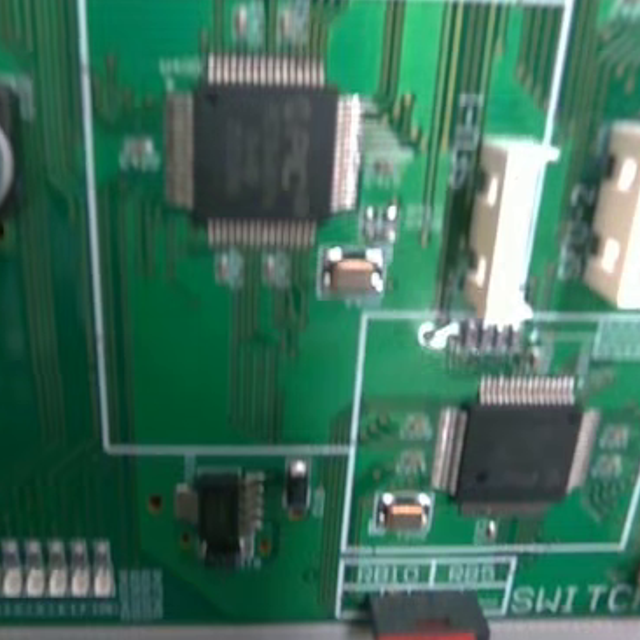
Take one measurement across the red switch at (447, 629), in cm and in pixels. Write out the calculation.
Physical span ≈ 1.0 cm
Endpoints: (373, 629), (488, 629)
Apparent span = 488 - 373 = 115 px
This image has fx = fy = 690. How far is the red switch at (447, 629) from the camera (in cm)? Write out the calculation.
Distance from the camera = focal length × physical span / apparent span = 690 × 1.0 / 115 = 6.0 cm
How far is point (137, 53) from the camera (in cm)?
4.6
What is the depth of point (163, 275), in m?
0.052
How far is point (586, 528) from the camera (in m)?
0.062
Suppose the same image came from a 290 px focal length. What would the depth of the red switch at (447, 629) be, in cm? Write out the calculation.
Distance from the camera = focal length × physical span / apparent span = 290 × 1.0 / 115 = 2.5 cm
